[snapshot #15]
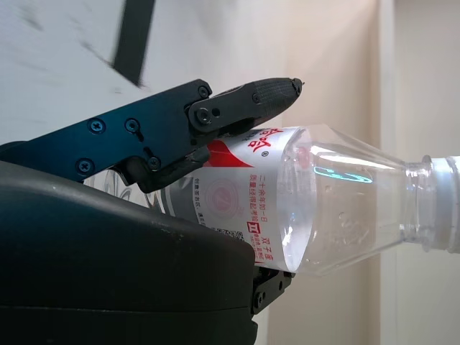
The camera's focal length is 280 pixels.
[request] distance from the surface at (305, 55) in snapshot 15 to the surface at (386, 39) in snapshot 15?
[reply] 0.19 m
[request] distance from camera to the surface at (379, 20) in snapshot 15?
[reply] 0.67 m
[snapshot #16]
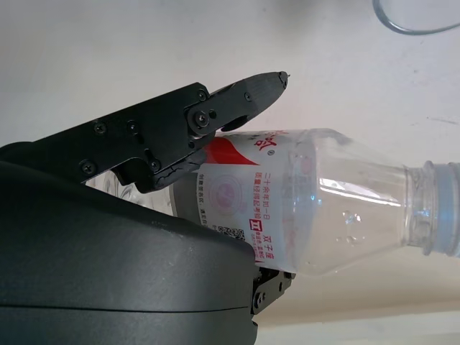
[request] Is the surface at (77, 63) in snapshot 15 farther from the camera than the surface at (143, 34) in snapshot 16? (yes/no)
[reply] no
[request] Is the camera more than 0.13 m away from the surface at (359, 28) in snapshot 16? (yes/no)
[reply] yes
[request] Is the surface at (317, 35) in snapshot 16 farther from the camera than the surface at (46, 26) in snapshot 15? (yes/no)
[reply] yes
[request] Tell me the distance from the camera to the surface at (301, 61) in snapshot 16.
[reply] 0.25 m
